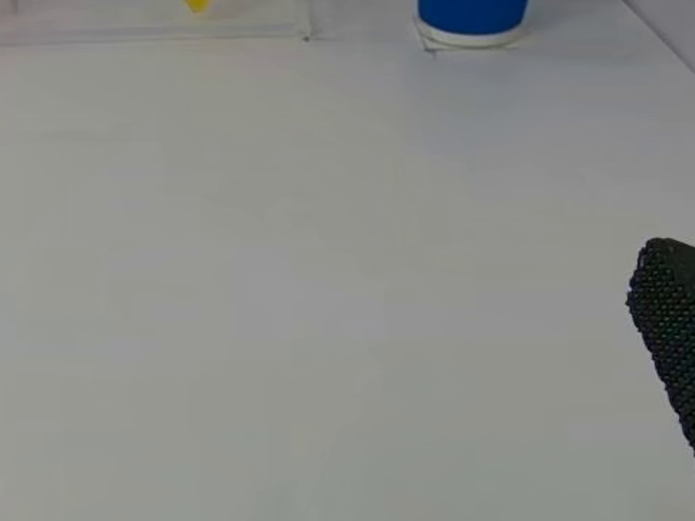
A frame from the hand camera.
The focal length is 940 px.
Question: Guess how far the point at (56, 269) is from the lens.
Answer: ~0.348m

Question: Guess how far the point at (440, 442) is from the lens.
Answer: ~0.288m

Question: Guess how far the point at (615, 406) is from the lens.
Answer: ~0.306m

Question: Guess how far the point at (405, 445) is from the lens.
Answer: ~0.285m

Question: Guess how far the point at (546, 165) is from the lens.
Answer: ~0.434m

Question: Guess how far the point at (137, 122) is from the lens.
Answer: ~0.450m

